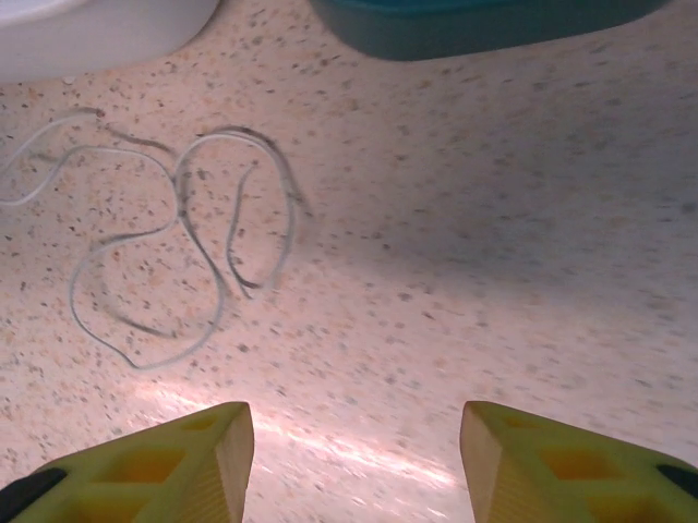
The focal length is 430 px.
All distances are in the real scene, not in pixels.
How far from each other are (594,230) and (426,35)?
96 mm

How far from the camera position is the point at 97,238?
0.183 meters

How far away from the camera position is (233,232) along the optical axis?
6.93 inches

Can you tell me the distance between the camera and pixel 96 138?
0.590 feet

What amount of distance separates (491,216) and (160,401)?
0.521 feet

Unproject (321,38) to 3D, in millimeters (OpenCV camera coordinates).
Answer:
(-12, -90, 167)

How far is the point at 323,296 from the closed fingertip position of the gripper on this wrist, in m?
0.085

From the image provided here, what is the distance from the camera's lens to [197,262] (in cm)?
17.8

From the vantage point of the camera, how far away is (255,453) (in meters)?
0.181

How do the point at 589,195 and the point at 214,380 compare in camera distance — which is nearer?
the point at 589,195

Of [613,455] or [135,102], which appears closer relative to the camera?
[613,455]

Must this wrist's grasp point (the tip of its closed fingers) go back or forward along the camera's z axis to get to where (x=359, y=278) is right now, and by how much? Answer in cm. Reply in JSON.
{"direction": "forward", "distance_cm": 7.9}

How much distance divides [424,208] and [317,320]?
0.204ft

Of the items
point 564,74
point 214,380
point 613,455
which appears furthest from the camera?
point 214,380

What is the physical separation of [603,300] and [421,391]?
3.10 inches

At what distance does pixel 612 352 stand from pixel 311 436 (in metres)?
0.124

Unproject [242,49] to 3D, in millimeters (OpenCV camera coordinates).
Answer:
(-43, -87, 171)

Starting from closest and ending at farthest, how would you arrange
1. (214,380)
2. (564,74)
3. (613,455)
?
1. (613,455)
2. (564,74)
3. (214,380)

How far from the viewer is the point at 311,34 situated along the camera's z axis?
0.550 feet

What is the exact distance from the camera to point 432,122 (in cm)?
16.5

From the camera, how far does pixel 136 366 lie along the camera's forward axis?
7.26 inches

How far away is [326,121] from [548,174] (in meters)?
0.088

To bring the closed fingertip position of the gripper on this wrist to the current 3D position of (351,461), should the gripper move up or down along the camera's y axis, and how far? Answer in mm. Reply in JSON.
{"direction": "down", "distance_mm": 47}

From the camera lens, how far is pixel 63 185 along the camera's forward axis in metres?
0.183

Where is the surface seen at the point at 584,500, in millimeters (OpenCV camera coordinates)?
(31, 32, 57)

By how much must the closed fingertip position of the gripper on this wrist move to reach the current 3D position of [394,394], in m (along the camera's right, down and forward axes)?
(0.016, 0.018, 0.080)
